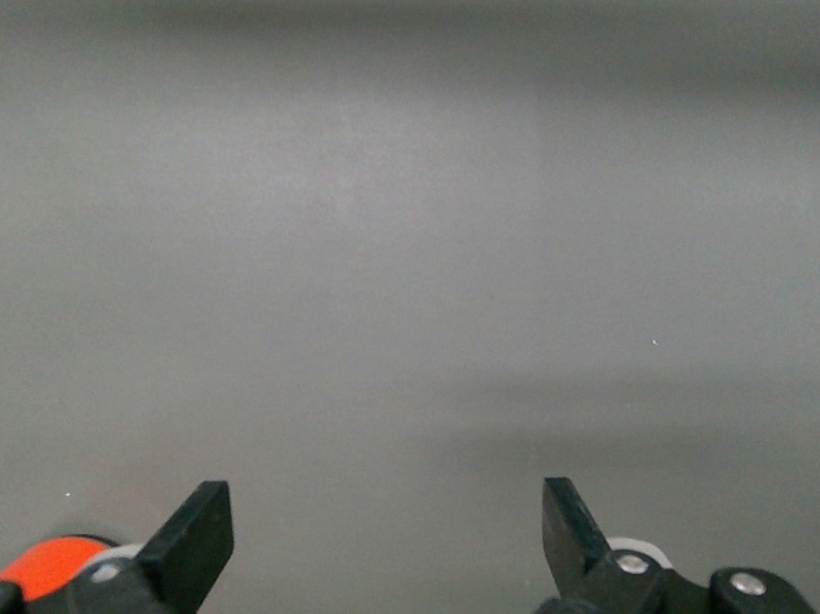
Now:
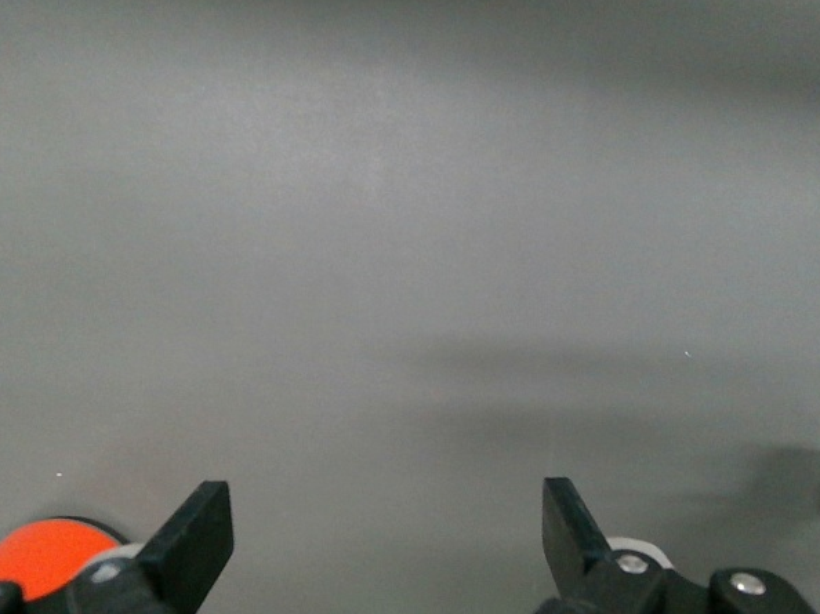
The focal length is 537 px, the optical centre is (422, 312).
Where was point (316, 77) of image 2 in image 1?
[286, 108]
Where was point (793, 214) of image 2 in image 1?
[743, 202]
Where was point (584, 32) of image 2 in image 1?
[529, 48]
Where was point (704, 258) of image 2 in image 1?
[662, 250]
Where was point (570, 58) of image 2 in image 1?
[518, 73]
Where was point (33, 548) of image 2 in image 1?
[43, 564]
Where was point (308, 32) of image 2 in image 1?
[276, 68]
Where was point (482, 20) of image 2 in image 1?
[433, 45]
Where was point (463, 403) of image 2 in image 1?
[443, 403]
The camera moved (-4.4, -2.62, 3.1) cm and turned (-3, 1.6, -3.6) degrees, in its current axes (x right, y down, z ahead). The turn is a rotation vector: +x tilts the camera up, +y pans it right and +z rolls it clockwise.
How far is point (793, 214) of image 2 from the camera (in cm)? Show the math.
Match in image 1: (743, 202)
Lens distortion: small
Corrected for the turn = (743, 202) rotated by (3, -1.6, 3.6) degrees = (733, 194)
Parallax in x = 733 - 793 = -60 px
Pixels from centre = 733 - 422 = 311 px
Depth = (focal length * move right - pixels from centre * move ahead) / parallax = (537 * (-4.4) - 311 * 3.1) / (-60) = (-2362.8 - 964.1) / (-60) = -3326.9 / (-60) = 55.4 cm
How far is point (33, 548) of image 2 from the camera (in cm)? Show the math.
Match in image 1: (43, 564)
Lens distortion: small
Corrected for the turn = (43, 564) rotated by (3, -1.6, 3.6) degrees = (14, 511)
Parallax in y = 511 - 548 = -37 px
Pixels from centre = 511 - 312 = 199 px
Depth = (focal length * move down - pixels from centre * move ahead) / parallax = (537 * (-2.62) - 199 * 3.1) / (-37) = (-1406.94 - 616.9) / (-37) = -2023.84 / (-37) = 54.7 cm
